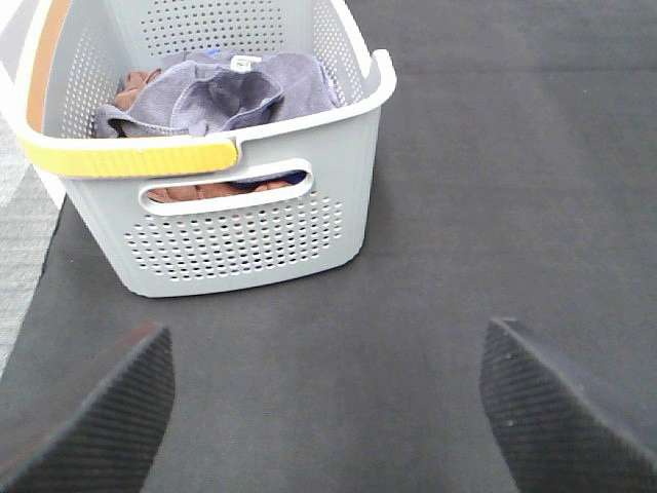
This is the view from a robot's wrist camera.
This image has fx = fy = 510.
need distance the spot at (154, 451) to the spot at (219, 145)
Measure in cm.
23.1 centimetres
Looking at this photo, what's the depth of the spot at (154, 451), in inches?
4.3 inches
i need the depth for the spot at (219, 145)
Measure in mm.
316 millimetres
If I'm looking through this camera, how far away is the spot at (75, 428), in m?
0.076 metres
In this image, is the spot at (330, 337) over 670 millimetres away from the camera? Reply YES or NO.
NO
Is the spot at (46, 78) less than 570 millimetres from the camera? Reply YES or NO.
YES
